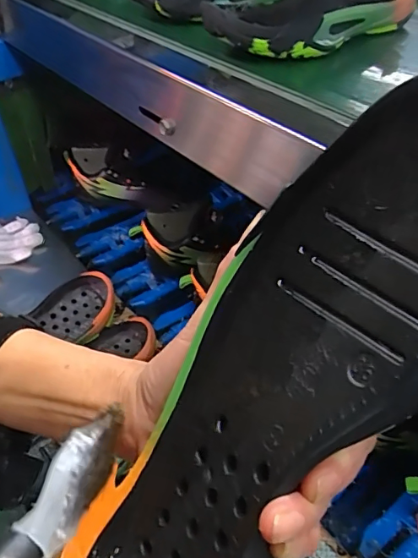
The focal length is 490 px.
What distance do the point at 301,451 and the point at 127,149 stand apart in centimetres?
85.2

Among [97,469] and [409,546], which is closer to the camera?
[97,469]

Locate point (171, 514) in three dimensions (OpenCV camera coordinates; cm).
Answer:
(-1.7, 10.6, 21.6)

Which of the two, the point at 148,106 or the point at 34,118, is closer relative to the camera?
the point at 148,106

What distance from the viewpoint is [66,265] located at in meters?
0.87

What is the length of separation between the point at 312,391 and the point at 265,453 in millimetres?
31

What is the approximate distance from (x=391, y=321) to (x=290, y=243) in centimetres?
5.6

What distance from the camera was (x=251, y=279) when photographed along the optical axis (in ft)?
0.71

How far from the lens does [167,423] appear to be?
0.738 ft

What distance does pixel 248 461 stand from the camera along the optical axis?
0.20 meters

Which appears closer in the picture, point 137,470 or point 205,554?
point 205,554

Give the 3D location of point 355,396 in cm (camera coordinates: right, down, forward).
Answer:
(5.2, 4.2, 17.3)

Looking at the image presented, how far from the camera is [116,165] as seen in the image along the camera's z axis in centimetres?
96.9

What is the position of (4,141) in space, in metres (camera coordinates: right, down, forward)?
(-0.371, -0.248, 0.897)

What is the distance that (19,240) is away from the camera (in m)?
0.88

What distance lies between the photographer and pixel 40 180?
1011mm

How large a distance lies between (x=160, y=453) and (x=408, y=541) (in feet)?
1.40

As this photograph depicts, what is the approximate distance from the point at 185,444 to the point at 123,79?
42.2cm

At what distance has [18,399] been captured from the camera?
26.9 cm

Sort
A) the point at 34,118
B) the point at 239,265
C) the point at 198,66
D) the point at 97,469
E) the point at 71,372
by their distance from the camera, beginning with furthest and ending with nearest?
1. the point at 34,118
2. the point at 198,66
3. the point at 71,372
4. the point at 239,265
5. the point at 97,469

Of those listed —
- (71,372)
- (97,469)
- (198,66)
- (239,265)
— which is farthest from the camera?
(198,66)

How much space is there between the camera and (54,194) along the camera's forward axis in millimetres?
1074

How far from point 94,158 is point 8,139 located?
15.5cm
